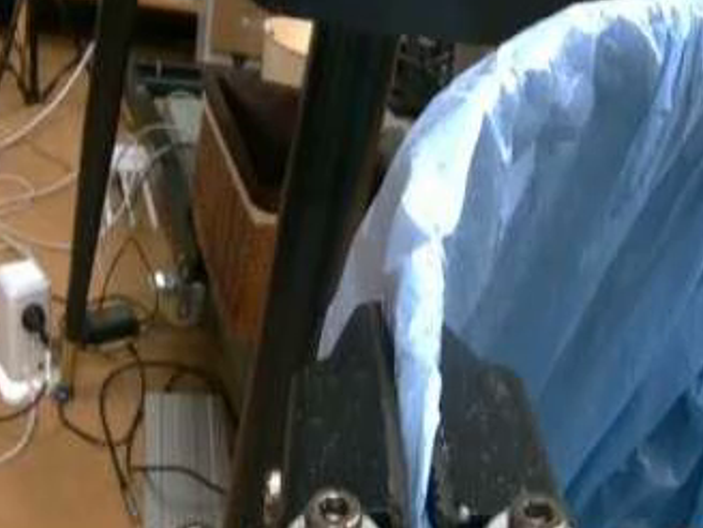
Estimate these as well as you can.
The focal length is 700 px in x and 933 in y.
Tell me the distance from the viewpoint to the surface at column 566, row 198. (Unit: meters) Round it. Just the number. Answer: 0.17
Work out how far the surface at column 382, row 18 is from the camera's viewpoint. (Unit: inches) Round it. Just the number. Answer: 11
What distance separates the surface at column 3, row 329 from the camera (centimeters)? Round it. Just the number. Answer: 109
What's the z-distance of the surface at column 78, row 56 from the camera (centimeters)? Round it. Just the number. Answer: 219
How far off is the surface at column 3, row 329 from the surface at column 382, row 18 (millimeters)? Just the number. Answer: 999
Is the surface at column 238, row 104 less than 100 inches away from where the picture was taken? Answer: Yes.
